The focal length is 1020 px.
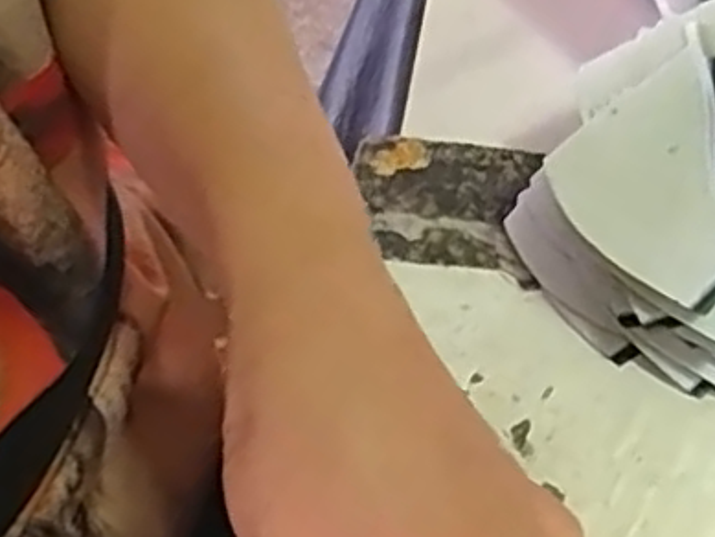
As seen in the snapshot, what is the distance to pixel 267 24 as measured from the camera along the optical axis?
30.3 cm

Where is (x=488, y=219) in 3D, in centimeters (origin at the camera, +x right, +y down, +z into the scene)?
(4.9, -1.8, 37.4)

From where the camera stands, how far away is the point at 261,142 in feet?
0.923

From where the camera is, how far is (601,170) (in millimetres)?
330

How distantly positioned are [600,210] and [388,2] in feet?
1.045

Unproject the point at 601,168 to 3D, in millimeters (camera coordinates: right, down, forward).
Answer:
(81, -33, 330)

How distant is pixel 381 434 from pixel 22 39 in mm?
161

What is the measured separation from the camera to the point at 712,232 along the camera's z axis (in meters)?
0.311

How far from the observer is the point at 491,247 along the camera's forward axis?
1.208 feet

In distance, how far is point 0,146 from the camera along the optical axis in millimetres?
274

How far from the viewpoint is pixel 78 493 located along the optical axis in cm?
36.5

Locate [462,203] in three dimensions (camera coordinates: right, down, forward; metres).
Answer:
(0.040, -0.025, 0.381)

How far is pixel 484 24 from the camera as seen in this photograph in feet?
1.541

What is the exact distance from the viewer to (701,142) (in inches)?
12.79
